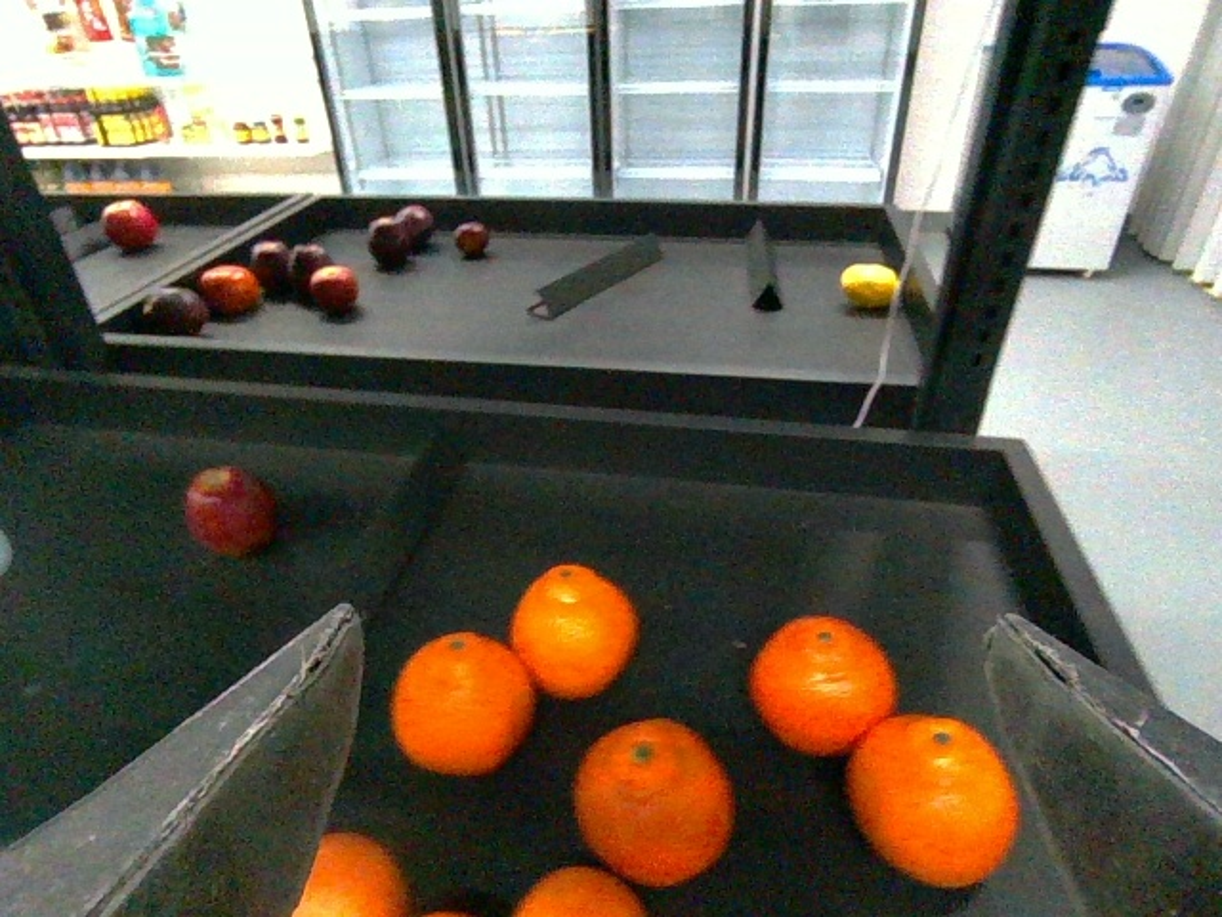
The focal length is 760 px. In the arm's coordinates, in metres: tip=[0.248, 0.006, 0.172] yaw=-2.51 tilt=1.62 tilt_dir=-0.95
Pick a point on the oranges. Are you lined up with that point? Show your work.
Oranges: pixel (653, 799)
Spot straight below the gripper: below the picture
Gap right in the picture ≈ 0.008 m
Gap up in the picture ≈ 0.209 m
Picture right, in the arm's axes = (cos(yaw), sin(yaw)) = (cos(-2.51), sin(-2.51)) = (-0.807, -0.590)
Picture up, in the arm's axes = (-sin(yaw), cos(yaw)) = (0.590, -0.807)
Move = gap right * picture right + gap up * picture up = 0.008 * (-0.807, -0.590) + 0.209 * (0.590, -0.807) = (0.117, -0.173) m
New position = tip + move = (0.248, 0.006) + (0.117, -0.173) = (0.365, -0.167) m
Length of the move = sqrt(0.117^2 + (-0.173)^2) = 0.209 m
Lined up (within 0.02 m)? 0.209 >= 0.02, so no
